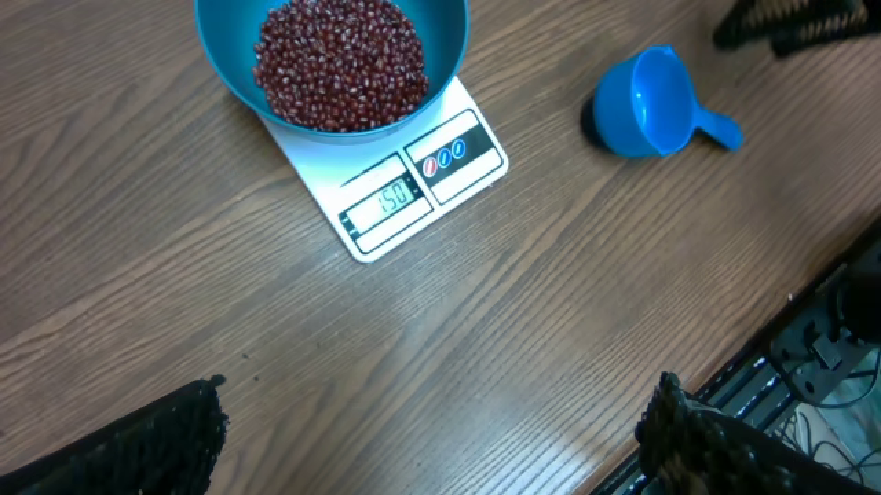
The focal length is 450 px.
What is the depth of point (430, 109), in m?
0.364
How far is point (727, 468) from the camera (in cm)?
7.2
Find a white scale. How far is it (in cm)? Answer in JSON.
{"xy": [387, 184], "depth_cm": 35.6}
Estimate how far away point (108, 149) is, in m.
0.342
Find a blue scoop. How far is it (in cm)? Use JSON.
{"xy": [650, 91], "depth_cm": 39.6}
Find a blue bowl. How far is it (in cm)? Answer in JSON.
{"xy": [230, 19], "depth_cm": 29.7}
